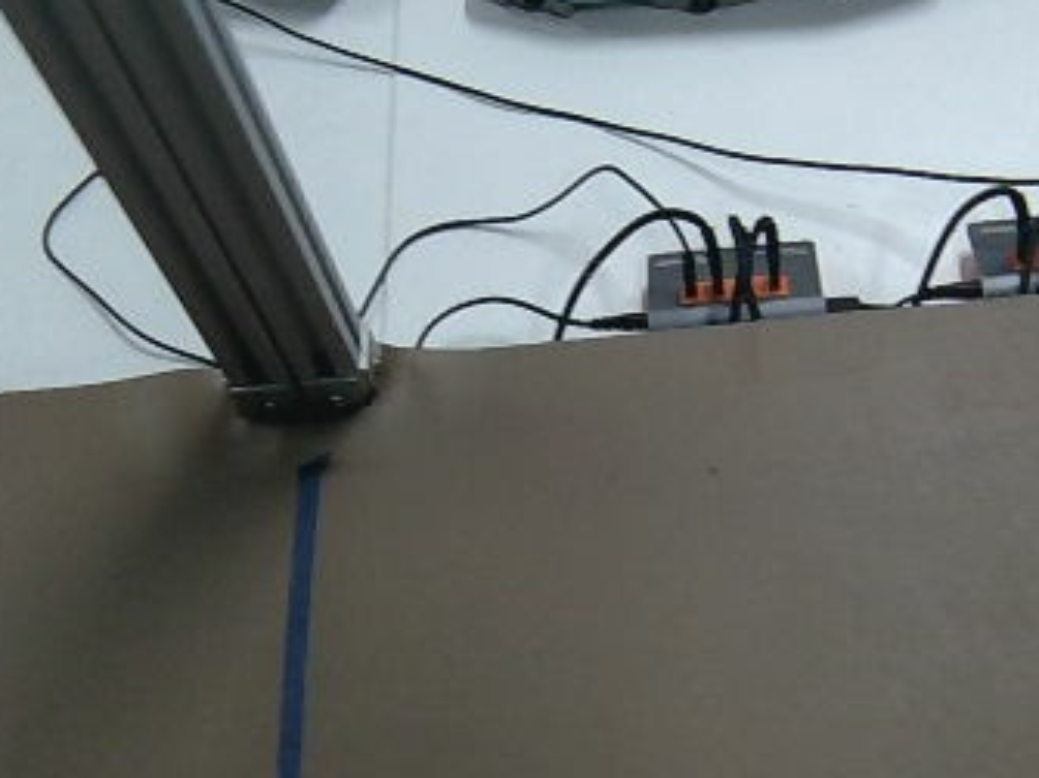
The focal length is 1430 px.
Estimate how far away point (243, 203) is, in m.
0.56
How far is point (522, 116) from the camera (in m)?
0.88
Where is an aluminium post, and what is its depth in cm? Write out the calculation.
Position in the image: (150, 94)
Opposite edges: (72, 124), (226, 32)
Size in the image = √((226 - 72)² + (124 - 32)²) = 179 px
Real size ≈ 6.7 cm
Distance from the camera = focal length · real size / size in the image = 1430 · 6.7 / 179 = 53.5 cm
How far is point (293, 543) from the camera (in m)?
0.65
